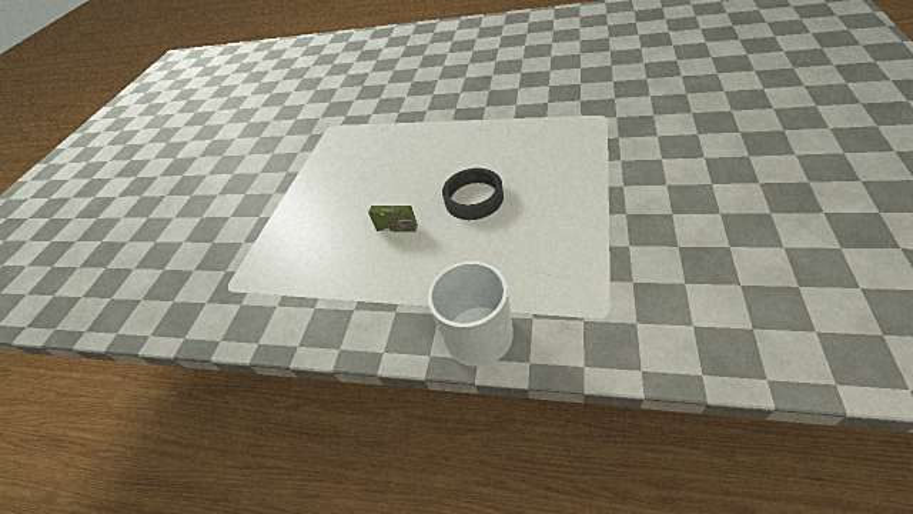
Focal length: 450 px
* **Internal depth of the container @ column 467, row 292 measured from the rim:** 3.4 inches
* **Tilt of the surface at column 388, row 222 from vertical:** 0 degrees
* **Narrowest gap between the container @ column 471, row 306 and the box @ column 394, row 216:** 6.5 inches
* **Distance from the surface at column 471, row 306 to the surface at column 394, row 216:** 7.5 inches
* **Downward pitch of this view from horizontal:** 48 degrees
